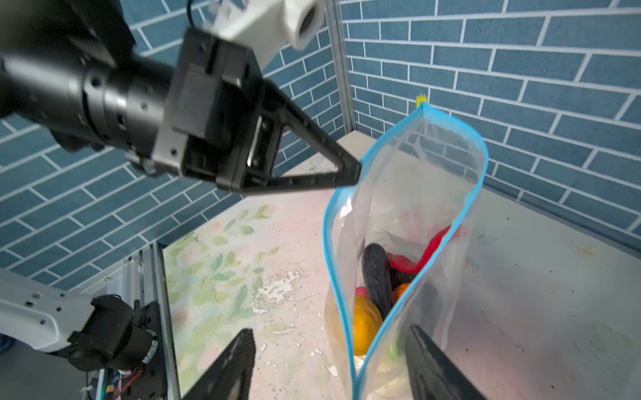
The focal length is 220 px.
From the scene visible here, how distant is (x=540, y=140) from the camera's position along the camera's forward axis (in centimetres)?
41.3

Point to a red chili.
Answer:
[437, 242]

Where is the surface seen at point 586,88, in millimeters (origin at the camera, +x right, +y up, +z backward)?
(386, 171, -335)

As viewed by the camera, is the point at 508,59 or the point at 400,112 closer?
the point at 508,59

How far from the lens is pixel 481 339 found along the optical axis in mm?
335

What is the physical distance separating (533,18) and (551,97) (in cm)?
11.8

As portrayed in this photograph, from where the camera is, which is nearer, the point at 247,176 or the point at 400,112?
the point at 247,176

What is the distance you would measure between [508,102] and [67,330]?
2.540 feet

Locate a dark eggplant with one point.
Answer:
(376, 277)

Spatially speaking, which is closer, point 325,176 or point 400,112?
point 325,176

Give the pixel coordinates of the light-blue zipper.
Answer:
[335, 207]

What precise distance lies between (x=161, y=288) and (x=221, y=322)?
0.205m

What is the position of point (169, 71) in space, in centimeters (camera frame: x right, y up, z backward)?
(-8.3, 6.9, -11.9)

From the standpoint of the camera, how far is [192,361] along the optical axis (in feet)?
1.336

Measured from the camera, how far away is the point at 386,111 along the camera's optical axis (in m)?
0.689

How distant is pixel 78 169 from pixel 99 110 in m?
0.563

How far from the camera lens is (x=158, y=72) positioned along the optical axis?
0.387 feet

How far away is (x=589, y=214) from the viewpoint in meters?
0.412

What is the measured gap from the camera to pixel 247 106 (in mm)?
126

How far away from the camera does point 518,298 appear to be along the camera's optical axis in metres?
0.359
